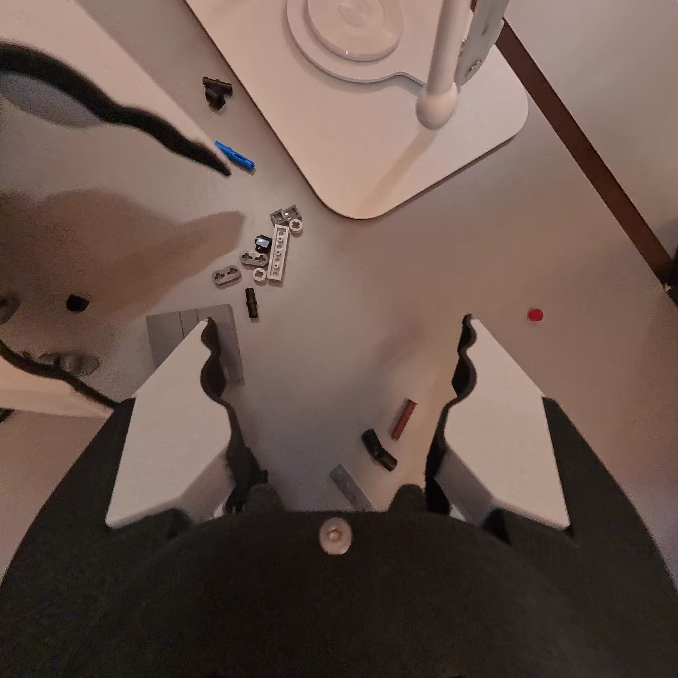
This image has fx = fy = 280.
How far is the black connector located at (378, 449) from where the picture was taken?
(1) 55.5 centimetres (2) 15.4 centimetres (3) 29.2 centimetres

(2)

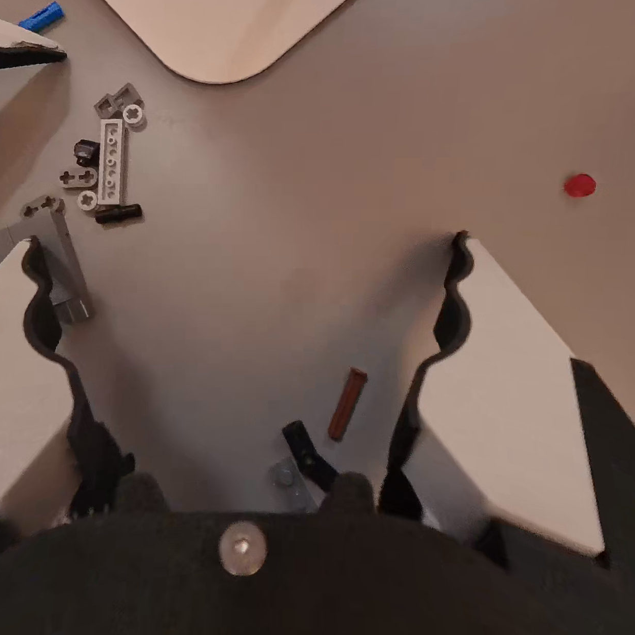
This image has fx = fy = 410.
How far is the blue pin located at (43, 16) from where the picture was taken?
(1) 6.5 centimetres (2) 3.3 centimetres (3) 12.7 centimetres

(3)

